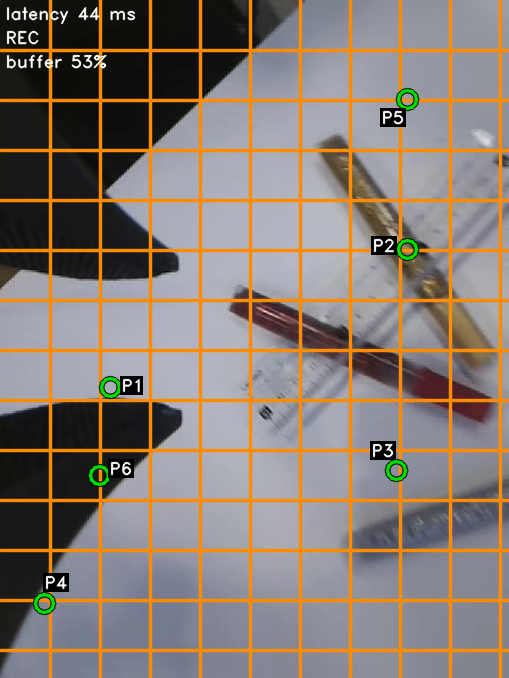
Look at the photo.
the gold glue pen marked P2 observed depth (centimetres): 22.8
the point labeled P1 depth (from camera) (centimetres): 27.0
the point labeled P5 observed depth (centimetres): 25.1
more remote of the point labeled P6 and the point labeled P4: point labeled P4
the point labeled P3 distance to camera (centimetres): 22.9
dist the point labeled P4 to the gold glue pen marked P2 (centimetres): 24.6
